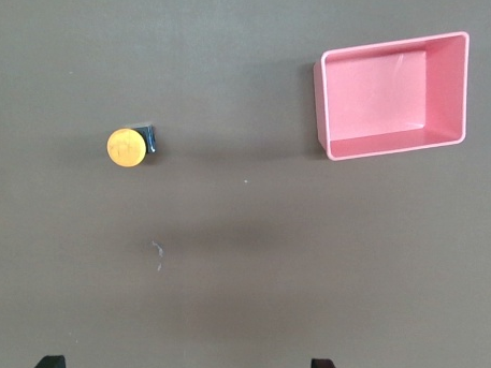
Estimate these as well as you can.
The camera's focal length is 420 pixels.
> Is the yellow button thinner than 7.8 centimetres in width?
Yes
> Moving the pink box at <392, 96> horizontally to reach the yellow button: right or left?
Left
